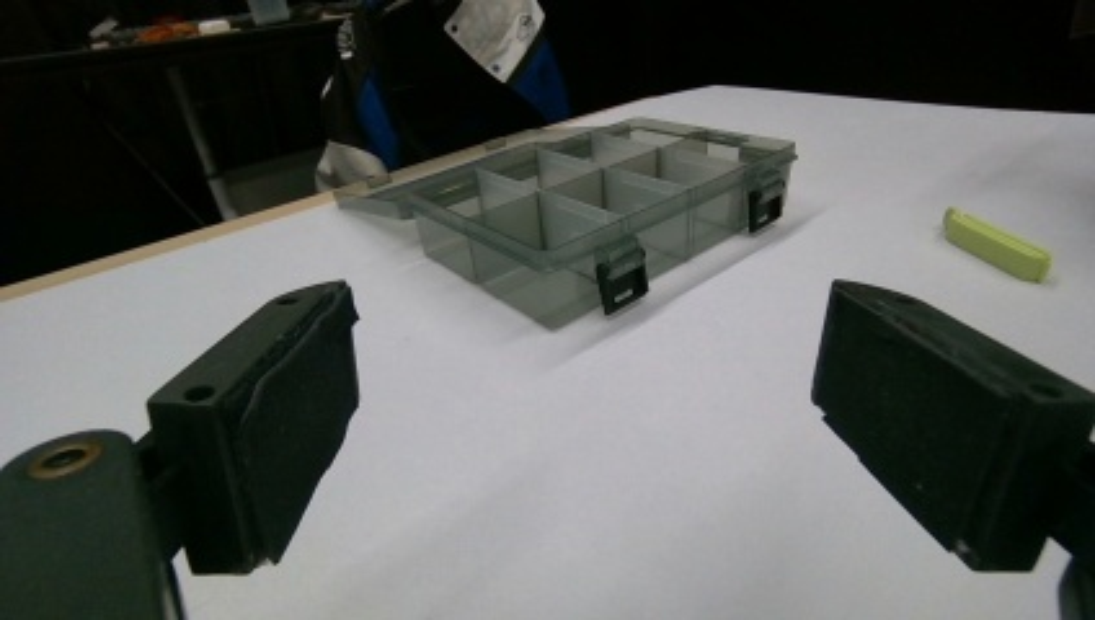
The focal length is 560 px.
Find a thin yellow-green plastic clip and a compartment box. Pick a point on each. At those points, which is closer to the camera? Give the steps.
Thin yellow-green plastic clip: pixel (1005, 251), depth ≈ 26.3 cm
Compartment box: pixel (561, 218), depth ≈ 29.6 cm
Compare the depths: 26.3 < 29.6
Closer: thin yellow-green plastic clip
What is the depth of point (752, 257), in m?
0.303
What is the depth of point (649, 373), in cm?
22.6
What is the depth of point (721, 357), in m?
0.230
